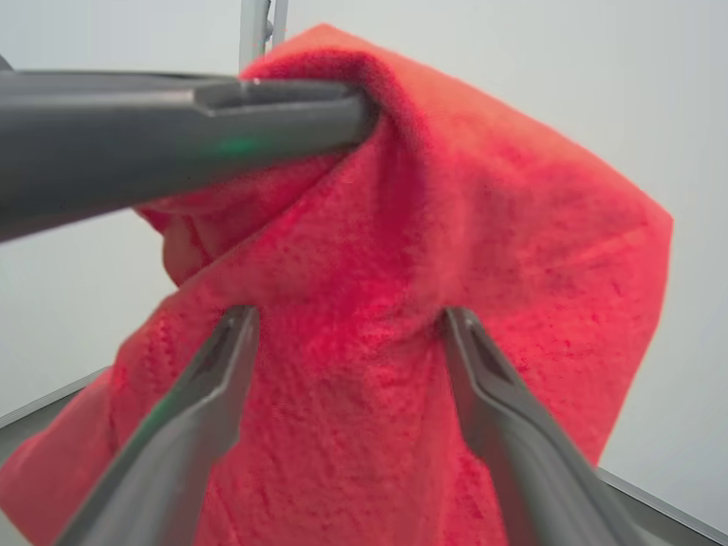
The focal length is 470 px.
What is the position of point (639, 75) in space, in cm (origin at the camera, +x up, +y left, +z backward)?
(21.7, -30.2, -53.0)

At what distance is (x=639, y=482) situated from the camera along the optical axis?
67.4cm

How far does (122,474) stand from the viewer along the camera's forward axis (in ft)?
0.21

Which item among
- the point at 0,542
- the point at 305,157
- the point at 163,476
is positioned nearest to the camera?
the point at 163,476

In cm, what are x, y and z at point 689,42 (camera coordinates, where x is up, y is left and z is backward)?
(23.9, -33.7, -49.8)

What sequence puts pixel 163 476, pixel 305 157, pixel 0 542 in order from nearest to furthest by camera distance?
pixel 163 476
pixel 305 157
pixel 0 542

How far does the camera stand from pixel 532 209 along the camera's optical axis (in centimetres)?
11.0

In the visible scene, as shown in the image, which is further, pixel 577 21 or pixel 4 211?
pixel 577 21

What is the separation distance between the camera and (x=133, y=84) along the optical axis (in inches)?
2.94

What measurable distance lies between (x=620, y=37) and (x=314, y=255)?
57.4 centimetres

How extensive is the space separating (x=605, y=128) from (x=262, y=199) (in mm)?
575

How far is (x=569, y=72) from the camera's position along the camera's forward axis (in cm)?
56.3

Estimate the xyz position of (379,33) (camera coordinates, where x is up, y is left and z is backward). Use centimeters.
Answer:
(33.5, -2.1, -65.9)

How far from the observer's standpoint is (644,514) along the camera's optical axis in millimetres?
721

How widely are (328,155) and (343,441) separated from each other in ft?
0.22

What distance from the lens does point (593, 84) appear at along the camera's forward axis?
1.819 feet

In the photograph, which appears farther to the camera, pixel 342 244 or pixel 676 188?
pixel 676 188

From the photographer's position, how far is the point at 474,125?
9.9cm

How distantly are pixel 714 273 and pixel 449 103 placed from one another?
1.970 feet

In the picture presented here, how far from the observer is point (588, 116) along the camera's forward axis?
0.57 m

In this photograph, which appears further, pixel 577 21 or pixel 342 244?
pixel 577 21

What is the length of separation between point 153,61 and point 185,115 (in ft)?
1.92

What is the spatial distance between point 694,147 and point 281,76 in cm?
58.5
